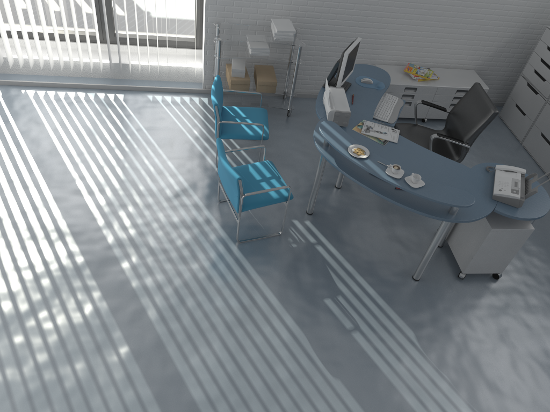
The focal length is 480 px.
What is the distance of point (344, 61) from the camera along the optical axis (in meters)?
4.00

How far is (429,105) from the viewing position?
453cm

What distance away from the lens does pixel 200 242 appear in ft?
12.5

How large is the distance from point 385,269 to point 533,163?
257 centimetres

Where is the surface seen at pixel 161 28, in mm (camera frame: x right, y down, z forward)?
(-1289, -2031, 5432)

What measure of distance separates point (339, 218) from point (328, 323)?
43.0 inches

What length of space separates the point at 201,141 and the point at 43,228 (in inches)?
67.1

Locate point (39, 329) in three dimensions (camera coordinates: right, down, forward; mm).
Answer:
(-1539, 809, 3113)

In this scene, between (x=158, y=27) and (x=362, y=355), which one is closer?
(x=362, y=355)

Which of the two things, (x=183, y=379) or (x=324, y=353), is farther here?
(x=324, y=353)

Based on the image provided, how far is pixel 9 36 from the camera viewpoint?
521 cm

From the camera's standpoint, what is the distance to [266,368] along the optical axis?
10.2 feet

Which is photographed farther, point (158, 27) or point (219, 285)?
point (158, 27)

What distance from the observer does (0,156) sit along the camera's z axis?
423 centimetres

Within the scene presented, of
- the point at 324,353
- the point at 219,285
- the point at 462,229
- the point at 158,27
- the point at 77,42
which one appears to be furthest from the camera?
the point at 158,27

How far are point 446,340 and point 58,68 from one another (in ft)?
15.5

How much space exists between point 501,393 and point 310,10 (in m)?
3.88

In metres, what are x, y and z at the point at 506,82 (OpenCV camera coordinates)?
(2.86, -1.52, 5.87)

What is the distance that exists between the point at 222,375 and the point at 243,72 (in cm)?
306

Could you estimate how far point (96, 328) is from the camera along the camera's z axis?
3.17 metres

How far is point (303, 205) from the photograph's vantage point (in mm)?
4281

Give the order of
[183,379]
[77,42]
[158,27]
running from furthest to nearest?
[158,27] > [77,42] > [183,379]

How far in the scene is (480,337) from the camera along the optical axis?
351 cm
